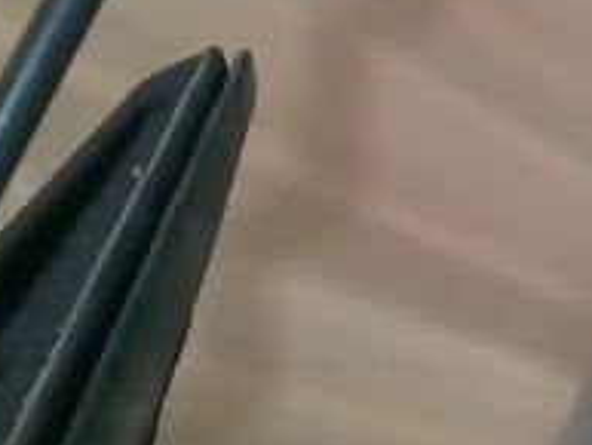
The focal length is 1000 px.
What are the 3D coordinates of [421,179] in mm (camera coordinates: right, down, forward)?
(105, -36, 825)

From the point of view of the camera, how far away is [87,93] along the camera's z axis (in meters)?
0.729

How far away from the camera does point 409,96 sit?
0.815 meters

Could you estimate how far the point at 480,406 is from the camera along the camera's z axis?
0.869m

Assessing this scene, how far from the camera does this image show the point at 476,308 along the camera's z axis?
0.854 meters

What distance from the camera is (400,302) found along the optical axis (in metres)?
0.826

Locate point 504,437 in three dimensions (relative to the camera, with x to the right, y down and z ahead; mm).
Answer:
(185, 190, 887)

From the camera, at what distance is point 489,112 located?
84.1 cm

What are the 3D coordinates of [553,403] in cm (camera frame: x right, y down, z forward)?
(23.2, 16.4, 89.3)

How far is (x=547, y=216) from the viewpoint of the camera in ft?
2.860

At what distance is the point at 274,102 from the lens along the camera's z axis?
781 mm

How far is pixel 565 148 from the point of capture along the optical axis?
2.859 ft
